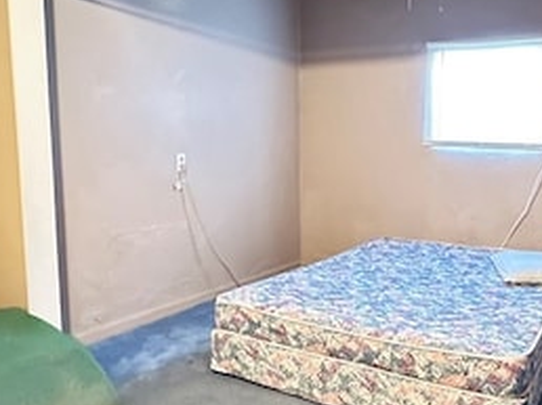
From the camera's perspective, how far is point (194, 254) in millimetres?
3728

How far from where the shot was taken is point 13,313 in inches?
98.3

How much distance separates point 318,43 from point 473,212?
193 cm

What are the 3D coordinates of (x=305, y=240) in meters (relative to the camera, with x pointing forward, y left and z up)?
(4.67, -0.37, -0.35)

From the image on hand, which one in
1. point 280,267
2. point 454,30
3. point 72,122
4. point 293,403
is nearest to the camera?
point 293,403

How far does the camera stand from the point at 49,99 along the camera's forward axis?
2.76 m

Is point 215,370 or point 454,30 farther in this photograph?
point 454,30

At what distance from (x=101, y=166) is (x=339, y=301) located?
5.27ft

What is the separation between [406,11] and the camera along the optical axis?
393cm

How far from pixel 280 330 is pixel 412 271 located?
107 cm

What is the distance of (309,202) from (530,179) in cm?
187

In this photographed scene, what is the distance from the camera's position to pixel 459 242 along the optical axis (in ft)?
12.6

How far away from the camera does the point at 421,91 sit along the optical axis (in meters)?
3.92

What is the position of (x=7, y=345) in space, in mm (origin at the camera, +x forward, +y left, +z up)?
(2178, 1008, -571)

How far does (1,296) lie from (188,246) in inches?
48.0

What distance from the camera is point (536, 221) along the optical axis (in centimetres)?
347

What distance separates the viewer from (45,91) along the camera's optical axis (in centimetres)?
259

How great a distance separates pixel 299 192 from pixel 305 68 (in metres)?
1.08

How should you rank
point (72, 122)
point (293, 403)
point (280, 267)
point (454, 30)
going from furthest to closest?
point (280, 267), point (454, 30), point (72, 122), point (293, 403)

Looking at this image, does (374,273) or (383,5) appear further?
(383,5)

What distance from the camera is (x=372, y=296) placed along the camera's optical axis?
2.59 meters

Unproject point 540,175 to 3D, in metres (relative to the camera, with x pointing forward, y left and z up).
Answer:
(3.43, -1.93, 0.19)

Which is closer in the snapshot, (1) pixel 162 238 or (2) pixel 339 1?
(1) pixel 162 238
